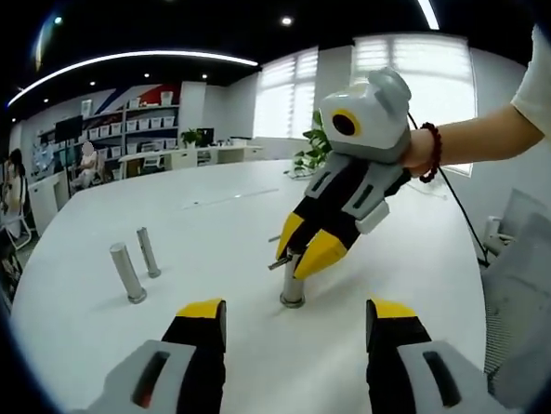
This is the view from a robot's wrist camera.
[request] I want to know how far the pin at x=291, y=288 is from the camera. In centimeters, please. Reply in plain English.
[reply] The z-distance from the camera to the pin at x=291, y=288 is 17.1 centimetres.
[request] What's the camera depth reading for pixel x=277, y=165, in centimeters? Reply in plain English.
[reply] In this image, the depth of pixel x=277, y=165 is roughly 114.1 centimetres.
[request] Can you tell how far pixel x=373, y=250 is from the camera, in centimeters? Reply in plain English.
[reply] The picture puts pixel x=373, y=250 at a depth of 28.2 centimetres.
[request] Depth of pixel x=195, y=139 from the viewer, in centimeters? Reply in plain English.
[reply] Looking through the camera, pixel x=195, y=139 is about 308.1 centimetres away.
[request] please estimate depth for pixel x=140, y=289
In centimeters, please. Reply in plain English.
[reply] Seen from the camera, pixel x=140, y=289 lies at a depth of 16.3 centimetres.
